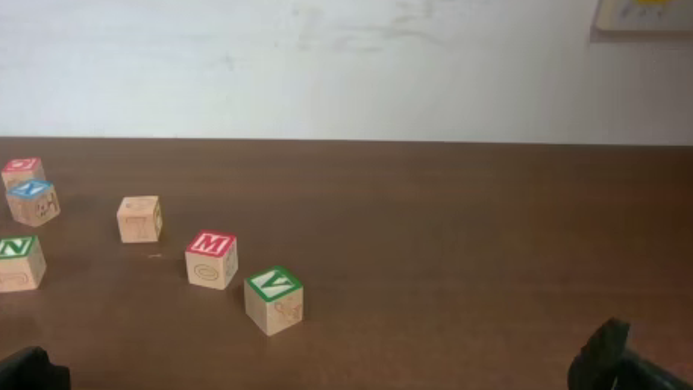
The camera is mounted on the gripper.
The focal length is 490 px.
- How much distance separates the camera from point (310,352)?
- 31.8 centimeters from the camera.
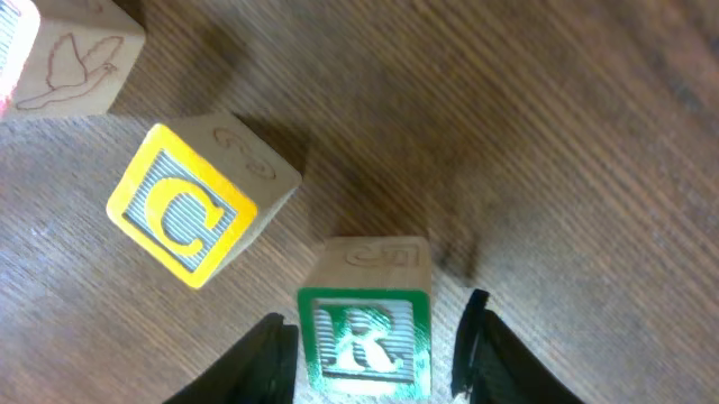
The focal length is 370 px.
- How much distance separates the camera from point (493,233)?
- 10.2 centimeters from the camera.
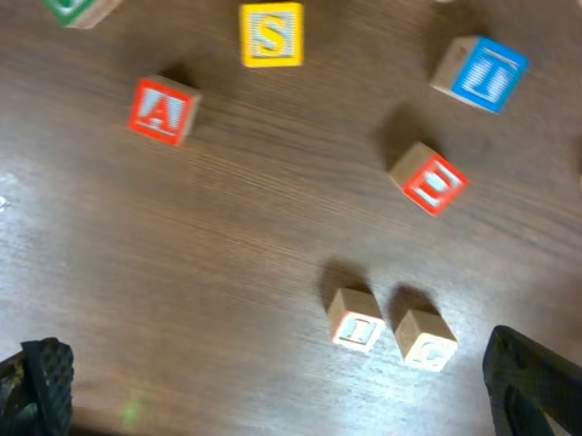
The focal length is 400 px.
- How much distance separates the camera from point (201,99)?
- 24.5 centimeters from the camera.
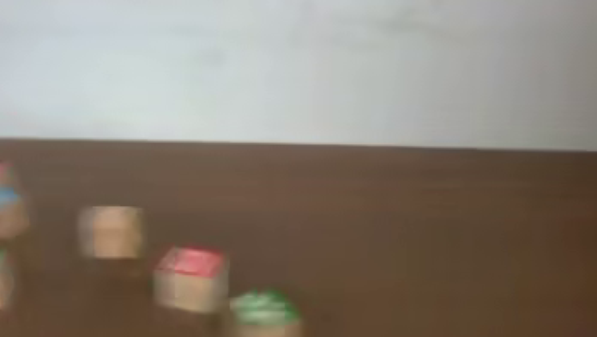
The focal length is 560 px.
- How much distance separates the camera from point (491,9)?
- 57.0 centimeters from the camera.
